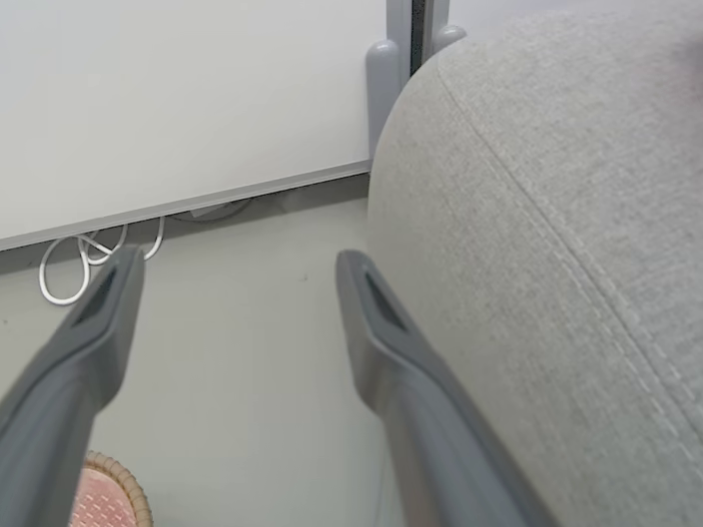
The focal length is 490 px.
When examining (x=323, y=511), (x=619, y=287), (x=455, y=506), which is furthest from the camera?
(x=323, y=511)

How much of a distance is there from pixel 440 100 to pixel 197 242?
505mm

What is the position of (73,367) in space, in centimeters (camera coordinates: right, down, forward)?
(-4.2, 1.6, 6.8)

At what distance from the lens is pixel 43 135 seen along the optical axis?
20.91 inches

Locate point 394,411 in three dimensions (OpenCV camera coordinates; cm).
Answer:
(0.6, 2.3, 7.9)

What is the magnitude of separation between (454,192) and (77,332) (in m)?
0.210

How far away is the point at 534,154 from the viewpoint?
0.230 metres

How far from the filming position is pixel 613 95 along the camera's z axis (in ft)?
0.772

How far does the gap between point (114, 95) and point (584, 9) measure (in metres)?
0.470

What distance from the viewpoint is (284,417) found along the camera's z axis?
1.689 ft

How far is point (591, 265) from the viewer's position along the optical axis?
187mm

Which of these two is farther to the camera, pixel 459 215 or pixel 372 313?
pixel 459 215

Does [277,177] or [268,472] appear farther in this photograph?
[277,177]

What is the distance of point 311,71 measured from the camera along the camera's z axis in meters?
0.583

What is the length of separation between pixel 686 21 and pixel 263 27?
1.304ft

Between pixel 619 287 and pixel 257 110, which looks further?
pixel 257 110

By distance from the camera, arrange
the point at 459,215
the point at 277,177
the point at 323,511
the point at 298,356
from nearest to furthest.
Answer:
the point at 459,215 < the point at 323,511 < the point at 298,356 < the point at 277,177

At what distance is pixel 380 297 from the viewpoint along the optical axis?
0.096 metres

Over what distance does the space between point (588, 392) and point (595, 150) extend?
0.100m

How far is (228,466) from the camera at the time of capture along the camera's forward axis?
0.477 m

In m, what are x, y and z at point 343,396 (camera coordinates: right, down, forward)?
(-0.011, 0.140, 0.532)

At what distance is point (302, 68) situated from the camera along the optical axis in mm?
578

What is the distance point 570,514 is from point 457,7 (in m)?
0.565
